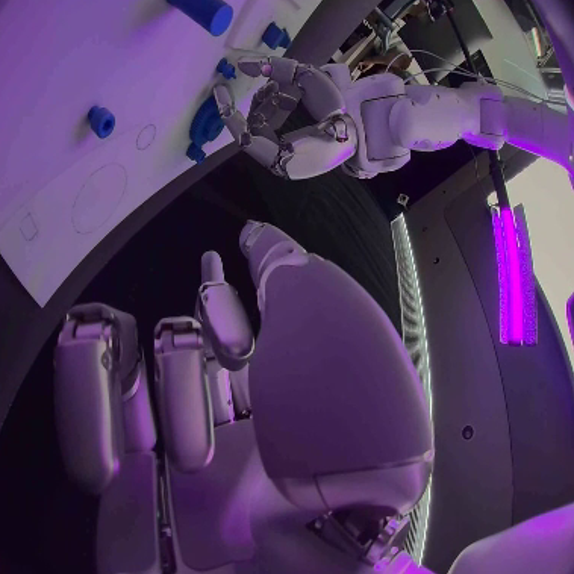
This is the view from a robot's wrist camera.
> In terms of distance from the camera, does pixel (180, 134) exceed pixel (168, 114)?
yes
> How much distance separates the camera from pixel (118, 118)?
9.7 cm
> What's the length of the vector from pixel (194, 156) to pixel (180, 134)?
3.8 cm
